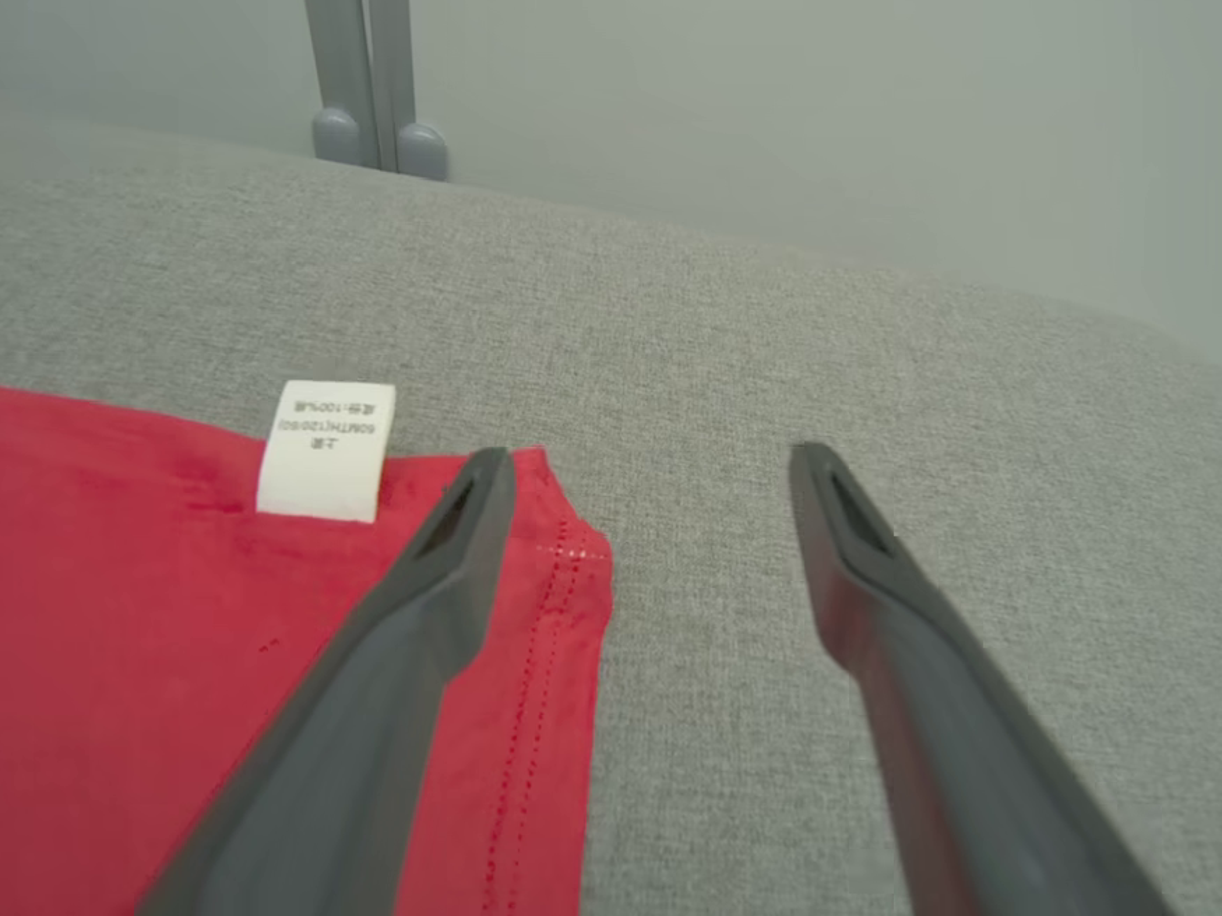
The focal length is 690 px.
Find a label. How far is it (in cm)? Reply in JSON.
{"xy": [330, 425], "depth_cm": 15.6}
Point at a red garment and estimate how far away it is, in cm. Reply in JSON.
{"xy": [32, 617], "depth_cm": 13.7}
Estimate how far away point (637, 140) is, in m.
0.549
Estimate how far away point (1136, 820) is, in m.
0.159
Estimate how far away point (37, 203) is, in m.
0.229
